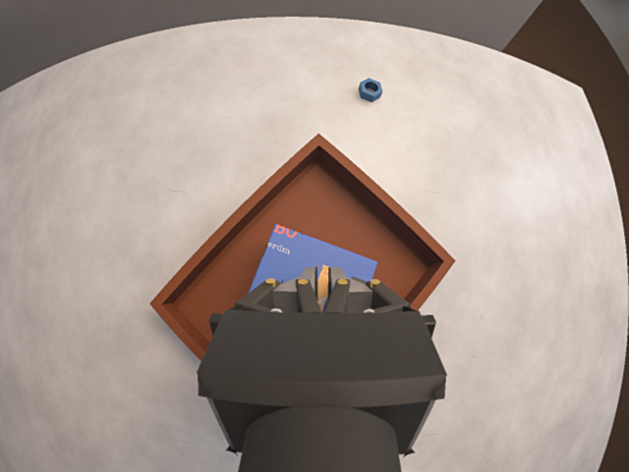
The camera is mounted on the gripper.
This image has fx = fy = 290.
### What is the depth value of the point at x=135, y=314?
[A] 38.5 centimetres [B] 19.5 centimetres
[B] 19.5 centimetres

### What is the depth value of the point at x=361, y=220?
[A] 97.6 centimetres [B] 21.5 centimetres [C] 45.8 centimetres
[B] 21.5 centimetres

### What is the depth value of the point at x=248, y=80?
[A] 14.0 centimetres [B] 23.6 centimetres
[B] 23.6 centimetres

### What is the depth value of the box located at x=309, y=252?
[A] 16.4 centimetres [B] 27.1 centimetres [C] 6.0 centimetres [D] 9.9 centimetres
[A] 16.4 centimetres

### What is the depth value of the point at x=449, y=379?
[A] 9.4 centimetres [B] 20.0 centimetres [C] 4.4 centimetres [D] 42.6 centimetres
[B] 20.0 centimetres

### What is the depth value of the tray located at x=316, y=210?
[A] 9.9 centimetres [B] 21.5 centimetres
[B] 21.5 centimetres

